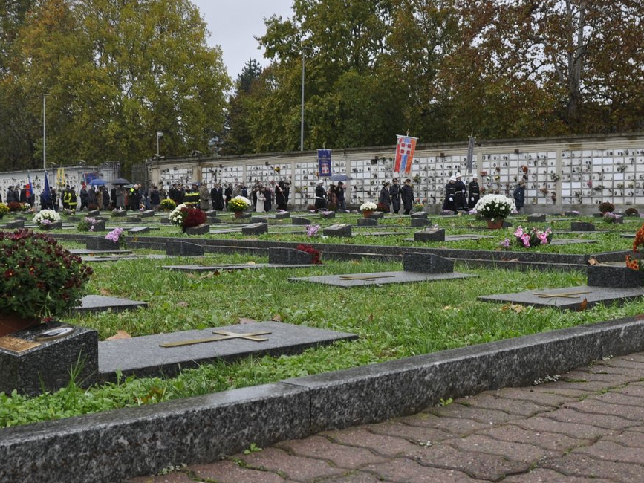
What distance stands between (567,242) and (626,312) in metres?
8.39

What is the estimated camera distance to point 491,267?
12101 mm

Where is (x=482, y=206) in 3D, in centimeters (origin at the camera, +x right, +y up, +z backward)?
(378, 81, -1930)

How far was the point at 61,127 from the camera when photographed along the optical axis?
60099 mm

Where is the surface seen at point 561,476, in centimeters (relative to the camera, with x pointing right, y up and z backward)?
(96, -95, -324)

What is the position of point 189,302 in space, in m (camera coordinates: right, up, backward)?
(-1.27, -0.58, -7.90)

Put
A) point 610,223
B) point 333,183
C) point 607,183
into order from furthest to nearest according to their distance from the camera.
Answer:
point 333,183 → point 607,183 → point 610,223

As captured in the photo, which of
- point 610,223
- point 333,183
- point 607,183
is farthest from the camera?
point 333,183

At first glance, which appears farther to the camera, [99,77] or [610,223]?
[99,77]

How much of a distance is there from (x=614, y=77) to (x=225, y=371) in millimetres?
36361

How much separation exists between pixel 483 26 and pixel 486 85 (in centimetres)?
277

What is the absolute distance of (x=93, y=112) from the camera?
54352 mm

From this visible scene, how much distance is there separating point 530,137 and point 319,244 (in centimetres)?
2260

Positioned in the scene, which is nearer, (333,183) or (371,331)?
(371,331)

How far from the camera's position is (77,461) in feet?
10.2

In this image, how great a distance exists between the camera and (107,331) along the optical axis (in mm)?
6159

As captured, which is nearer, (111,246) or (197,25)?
(111,246)

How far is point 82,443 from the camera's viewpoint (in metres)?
3.11

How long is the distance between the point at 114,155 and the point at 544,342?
57312mm

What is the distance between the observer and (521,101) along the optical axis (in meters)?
36.8

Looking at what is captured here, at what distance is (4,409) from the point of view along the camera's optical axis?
3.61 metres

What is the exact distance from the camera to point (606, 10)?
3545cm

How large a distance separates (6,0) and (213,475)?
72358 mm
